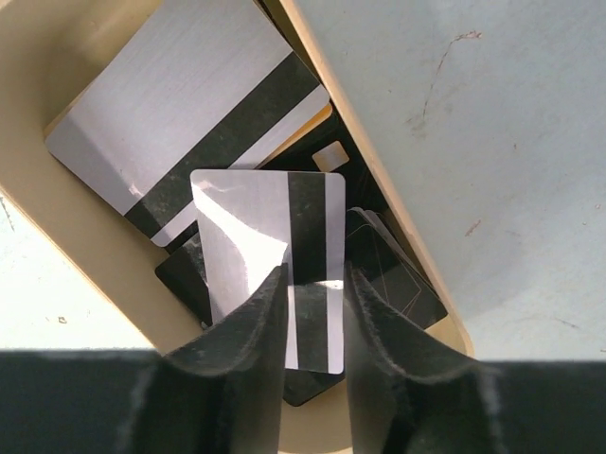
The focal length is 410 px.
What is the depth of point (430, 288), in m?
0.157
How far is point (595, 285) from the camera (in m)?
0.181
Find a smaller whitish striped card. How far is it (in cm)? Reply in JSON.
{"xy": [240, 218], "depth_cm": 14.0}
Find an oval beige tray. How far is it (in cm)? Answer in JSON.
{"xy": [1, 161], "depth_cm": 12.5}
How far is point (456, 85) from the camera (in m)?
0.144
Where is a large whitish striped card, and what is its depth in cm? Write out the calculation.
Location: (170, 113)
Edge pixels: (92, 189), (273, 27)
Size in pixels = sqrt((273 - 92)^2 + (189 - 27)^2) = 243 px
True size: about 8.4 cm
Distance from the camera = focal length * true size / size in pixels = 410 * 8.4 / 243 = 14.2 cm
